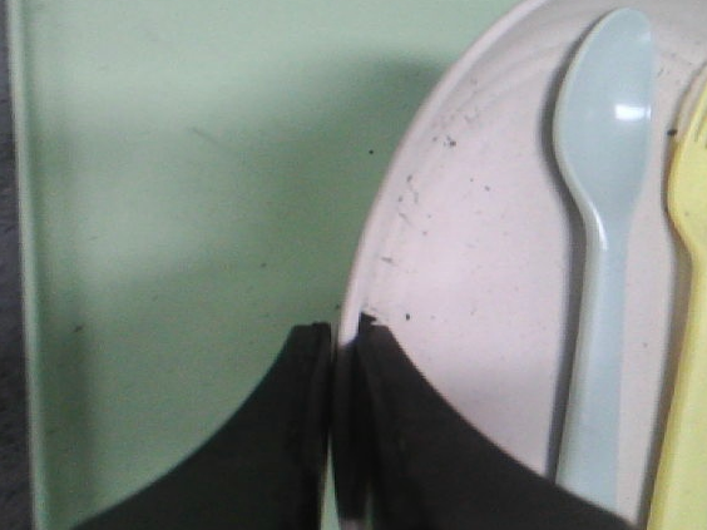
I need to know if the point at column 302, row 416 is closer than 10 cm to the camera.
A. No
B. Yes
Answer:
B. Yes
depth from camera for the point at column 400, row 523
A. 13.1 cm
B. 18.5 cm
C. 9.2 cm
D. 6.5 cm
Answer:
D. 6.5 cm
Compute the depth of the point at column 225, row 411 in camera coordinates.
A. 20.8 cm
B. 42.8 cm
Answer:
A. 20.8 cm
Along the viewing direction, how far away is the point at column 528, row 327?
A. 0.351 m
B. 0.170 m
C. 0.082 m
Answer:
B. 0.170 m
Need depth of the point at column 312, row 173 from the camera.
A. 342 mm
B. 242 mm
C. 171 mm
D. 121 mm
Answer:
B. 242 mm
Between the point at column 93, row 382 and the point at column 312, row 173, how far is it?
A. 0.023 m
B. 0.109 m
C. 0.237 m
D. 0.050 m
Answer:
B. 0.109 m
